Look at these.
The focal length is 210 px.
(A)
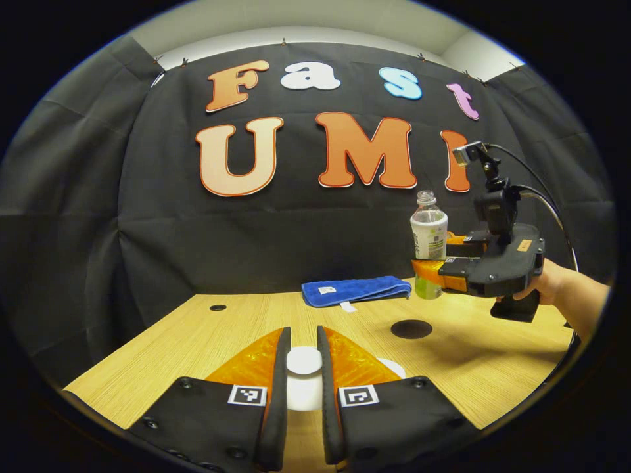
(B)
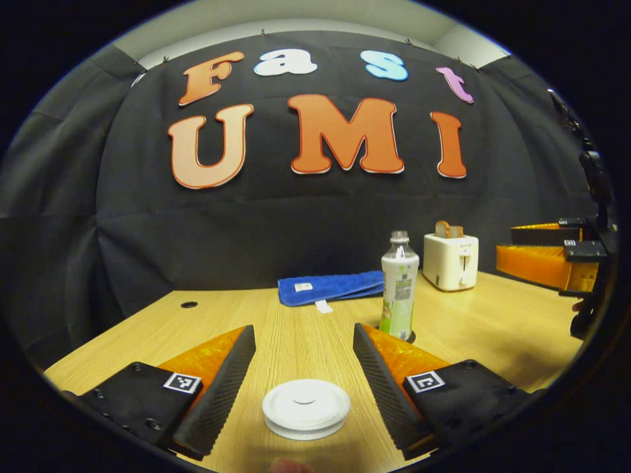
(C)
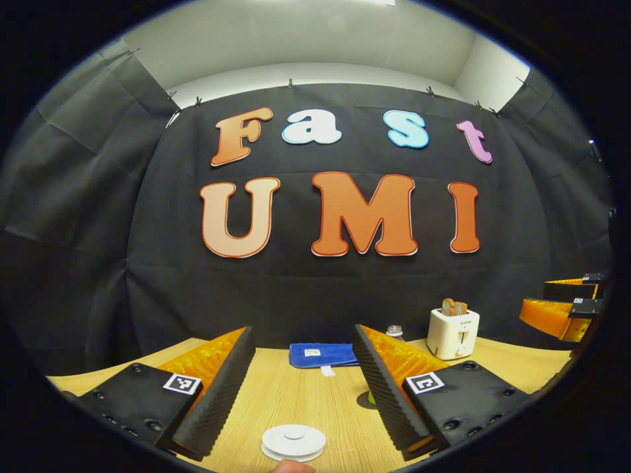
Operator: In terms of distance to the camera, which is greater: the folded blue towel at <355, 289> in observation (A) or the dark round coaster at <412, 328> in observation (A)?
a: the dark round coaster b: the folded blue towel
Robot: b
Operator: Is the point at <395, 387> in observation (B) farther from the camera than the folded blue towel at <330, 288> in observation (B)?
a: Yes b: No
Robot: b
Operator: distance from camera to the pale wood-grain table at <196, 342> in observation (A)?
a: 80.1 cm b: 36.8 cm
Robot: b
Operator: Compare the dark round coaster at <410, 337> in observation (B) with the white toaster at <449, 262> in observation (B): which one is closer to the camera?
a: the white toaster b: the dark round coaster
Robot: b
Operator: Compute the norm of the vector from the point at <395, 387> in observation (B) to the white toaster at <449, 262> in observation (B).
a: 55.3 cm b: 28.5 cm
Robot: a
